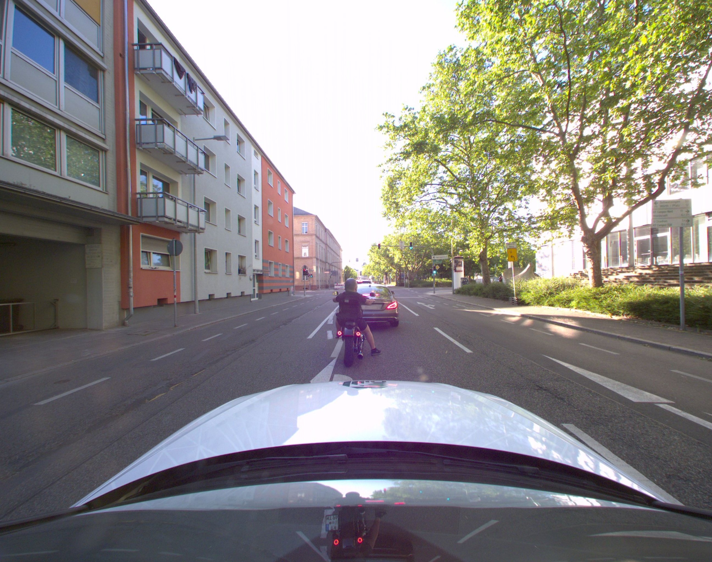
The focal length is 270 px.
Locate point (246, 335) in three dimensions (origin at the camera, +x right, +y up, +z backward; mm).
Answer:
(-3522, -1692, -8186)

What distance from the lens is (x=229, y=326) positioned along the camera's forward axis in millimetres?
10038

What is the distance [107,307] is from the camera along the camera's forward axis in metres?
8.99

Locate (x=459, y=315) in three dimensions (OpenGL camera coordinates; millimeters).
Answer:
(4341, -1554, -11770)

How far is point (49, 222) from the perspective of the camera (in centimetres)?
788

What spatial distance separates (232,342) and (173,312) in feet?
22.9

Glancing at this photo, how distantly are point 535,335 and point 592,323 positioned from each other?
320 centimetres

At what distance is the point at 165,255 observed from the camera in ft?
39.5

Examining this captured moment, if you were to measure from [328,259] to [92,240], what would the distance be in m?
55.0

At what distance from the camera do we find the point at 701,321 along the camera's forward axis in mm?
7009

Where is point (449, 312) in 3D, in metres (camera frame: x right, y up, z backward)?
(4.24, -1.55, -12.76)

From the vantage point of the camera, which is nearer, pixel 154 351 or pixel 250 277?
pixel 154 351

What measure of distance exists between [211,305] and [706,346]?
1851 cm

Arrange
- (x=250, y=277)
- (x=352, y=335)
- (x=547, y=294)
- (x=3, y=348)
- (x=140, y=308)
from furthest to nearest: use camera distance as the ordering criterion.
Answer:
1. (x=250, y=277)
2. (x=547, y=294)
3. (x=140, y=308)
4. (x=3, y=348)
5. (x=352, y=335)

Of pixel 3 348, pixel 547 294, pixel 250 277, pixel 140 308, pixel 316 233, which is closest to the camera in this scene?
pixel 3 348

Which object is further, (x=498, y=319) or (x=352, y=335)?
(x=498, y=319)

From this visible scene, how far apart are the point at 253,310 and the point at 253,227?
8.22 meters

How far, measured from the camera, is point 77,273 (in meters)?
9.09

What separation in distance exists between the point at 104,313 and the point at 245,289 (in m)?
10.1

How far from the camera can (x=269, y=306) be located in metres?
17.6

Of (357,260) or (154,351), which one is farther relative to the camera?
(357,260)

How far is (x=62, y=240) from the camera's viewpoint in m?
8.19

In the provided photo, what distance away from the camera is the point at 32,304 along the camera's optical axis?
894 centimetres
